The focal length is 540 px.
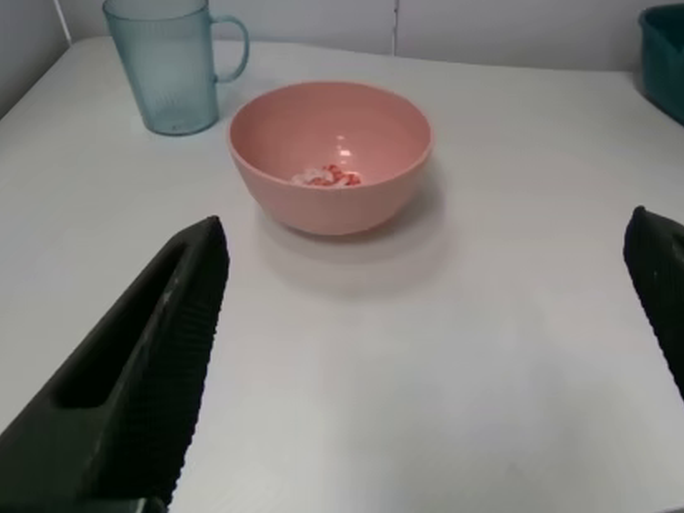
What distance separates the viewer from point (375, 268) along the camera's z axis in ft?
1.259

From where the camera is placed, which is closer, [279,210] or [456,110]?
[279,210]

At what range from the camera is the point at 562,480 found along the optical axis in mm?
271

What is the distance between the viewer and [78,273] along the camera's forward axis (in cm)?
38.0

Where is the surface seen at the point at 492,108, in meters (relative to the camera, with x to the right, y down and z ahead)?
(0.163, -0.160, 0.563)

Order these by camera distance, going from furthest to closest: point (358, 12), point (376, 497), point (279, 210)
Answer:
1. point (358, 12)
2. point (279, 210)
3. point (376, 497)

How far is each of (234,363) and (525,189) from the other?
11.33 inches

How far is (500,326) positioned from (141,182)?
31.2cm

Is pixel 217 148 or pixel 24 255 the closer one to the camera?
pixel 24 255

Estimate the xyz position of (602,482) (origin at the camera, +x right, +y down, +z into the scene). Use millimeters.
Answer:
(137, 119, 270)

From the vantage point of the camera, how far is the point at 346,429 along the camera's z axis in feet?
0.964

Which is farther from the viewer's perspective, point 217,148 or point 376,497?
point 217,148

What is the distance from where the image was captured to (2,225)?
1.364ft

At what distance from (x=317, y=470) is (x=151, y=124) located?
362mm

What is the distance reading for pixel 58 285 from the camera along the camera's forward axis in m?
0.372

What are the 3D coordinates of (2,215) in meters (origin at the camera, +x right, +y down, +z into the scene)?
(-0.256, -0.031, 0.424)

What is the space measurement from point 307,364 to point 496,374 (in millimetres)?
114

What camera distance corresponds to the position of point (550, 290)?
36.9 centimetres

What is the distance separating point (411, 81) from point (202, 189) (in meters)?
0.287

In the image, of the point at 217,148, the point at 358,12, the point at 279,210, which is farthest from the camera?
the point at 358,12

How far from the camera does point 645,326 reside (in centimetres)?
34.5

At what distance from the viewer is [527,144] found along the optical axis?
51.0 cm
